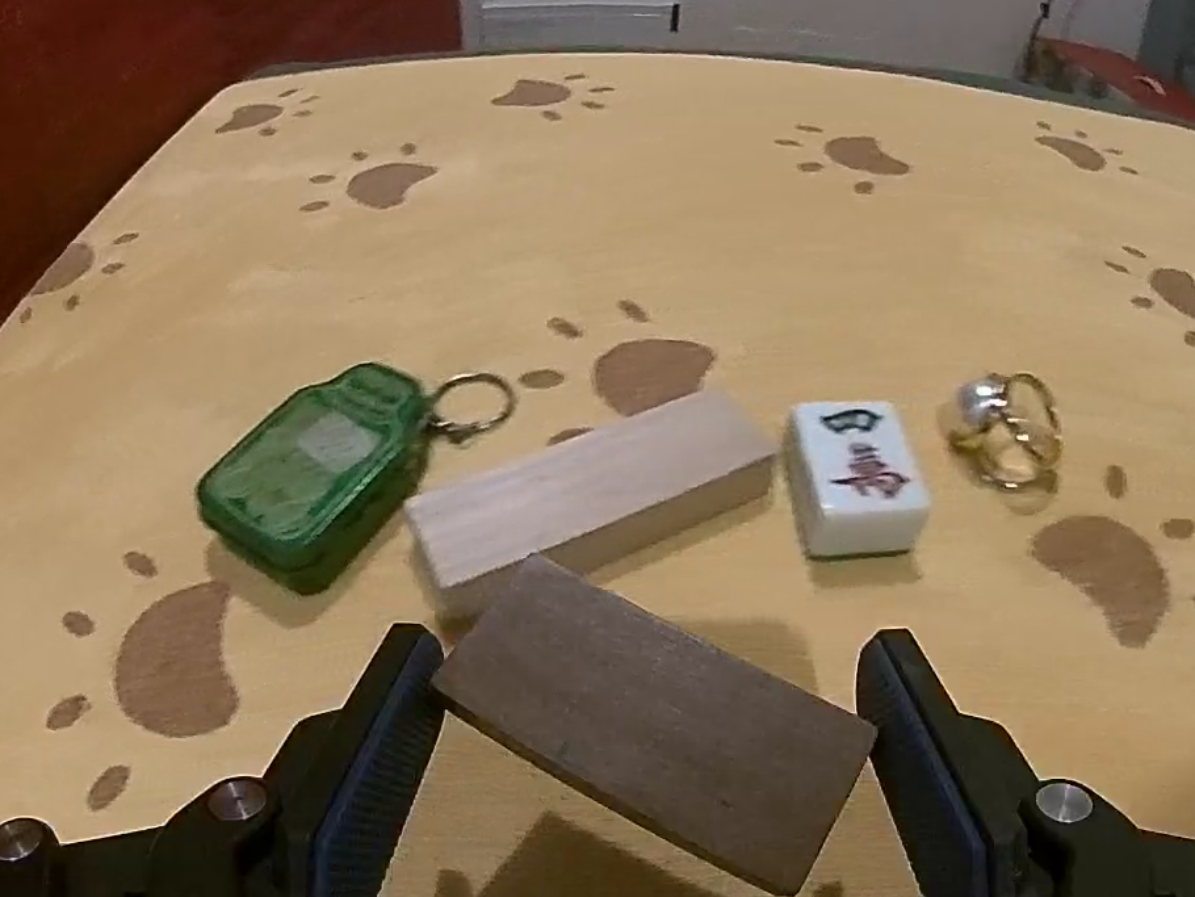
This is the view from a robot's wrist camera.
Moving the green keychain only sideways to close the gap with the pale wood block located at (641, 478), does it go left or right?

right

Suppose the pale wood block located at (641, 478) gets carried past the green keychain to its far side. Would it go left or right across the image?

left

